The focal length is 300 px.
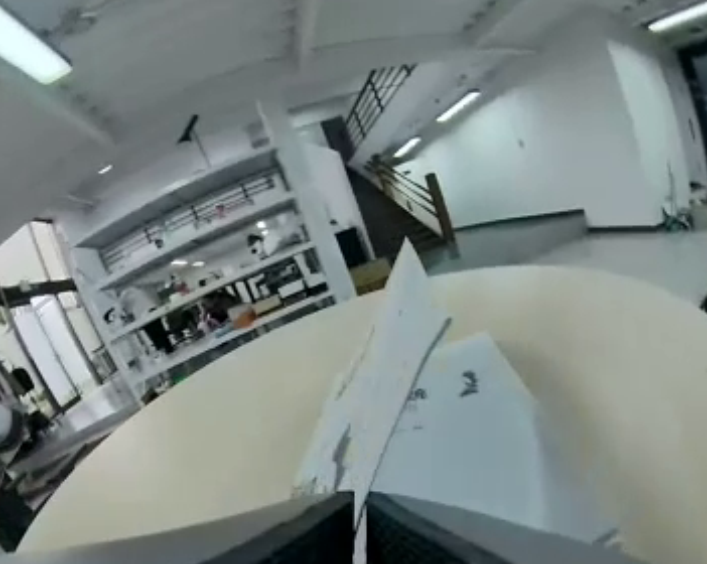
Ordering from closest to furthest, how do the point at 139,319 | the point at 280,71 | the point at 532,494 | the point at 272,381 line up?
the point at 532,494, the point at 272,381, the point at 139,319, the point at 280,71

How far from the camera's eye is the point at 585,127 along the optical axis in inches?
130.02

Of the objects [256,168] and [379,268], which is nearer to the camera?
[256,168]

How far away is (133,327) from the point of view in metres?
2.236

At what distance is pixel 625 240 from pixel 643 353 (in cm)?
418.2

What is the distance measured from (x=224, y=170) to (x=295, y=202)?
688mm

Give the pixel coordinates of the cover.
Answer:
[387, 355]

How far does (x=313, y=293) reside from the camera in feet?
8.270

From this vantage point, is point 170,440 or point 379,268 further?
point 379,268

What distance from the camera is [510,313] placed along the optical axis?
14.94 inches

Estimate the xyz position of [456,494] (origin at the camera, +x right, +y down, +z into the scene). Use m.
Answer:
(0.062, 0.124, 0.146)

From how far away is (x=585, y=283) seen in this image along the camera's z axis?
38.1 cm

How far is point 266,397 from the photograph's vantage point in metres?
0.411

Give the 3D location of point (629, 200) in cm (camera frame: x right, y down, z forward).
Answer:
(342.6, -119.6, 308.1)

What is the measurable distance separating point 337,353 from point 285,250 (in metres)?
2.095

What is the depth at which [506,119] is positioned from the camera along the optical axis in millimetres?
4431

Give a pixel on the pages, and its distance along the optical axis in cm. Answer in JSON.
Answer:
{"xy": [488, 419], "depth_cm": 19.7}

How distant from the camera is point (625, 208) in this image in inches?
124.60

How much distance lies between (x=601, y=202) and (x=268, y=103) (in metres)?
4.197
